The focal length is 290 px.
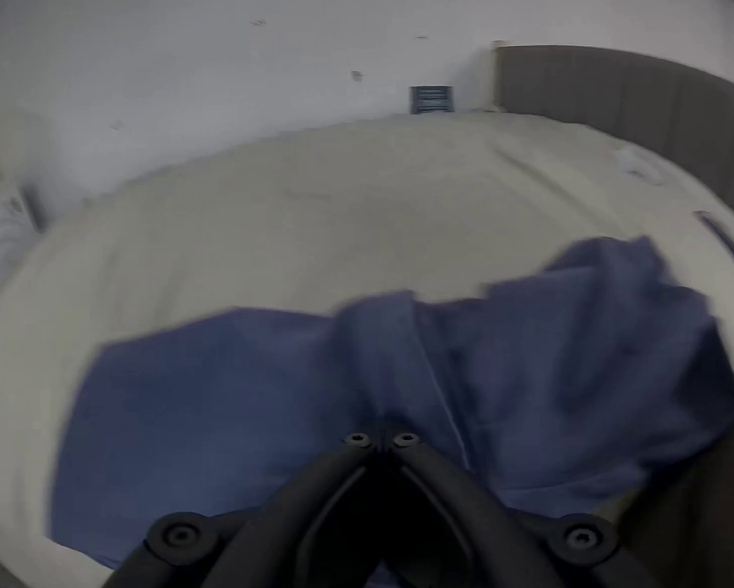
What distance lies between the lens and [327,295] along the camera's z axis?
191mm

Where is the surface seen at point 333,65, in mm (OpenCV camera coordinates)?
(-137, -862, 850)

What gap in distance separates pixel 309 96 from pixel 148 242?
0.932 m

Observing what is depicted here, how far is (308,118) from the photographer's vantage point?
0.966 meters

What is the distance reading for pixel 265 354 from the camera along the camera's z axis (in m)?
0.144

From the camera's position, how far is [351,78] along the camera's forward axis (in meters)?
0.900

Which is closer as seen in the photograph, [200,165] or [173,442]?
[173,442]

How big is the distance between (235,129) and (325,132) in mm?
509

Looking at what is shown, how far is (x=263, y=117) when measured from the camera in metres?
0.917

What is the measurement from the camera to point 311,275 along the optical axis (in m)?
0.208

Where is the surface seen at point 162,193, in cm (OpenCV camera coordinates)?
(-39.8, -19.2, 44.3)

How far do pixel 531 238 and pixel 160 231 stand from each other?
0.426 m

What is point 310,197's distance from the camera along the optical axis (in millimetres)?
316

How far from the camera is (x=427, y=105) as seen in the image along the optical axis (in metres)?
1.025

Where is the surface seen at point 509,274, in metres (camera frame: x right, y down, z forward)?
(0.106, -0.015, 0.195)

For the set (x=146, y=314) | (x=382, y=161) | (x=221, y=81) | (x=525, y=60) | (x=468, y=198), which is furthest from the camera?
(x=221, y=81)

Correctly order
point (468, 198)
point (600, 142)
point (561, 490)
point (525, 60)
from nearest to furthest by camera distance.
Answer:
point (561, 490), point (468, 198), point (600, 142), point (525, 60)

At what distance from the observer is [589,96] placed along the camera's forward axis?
50.1 cm

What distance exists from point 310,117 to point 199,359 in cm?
110.1

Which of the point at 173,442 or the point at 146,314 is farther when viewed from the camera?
the point at 146,314

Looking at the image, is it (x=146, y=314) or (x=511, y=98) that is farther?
(x=511, y=98)

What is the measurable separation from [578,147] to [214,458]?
2.491ft

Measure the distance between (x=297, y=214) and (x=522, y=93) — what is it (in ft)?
3.278
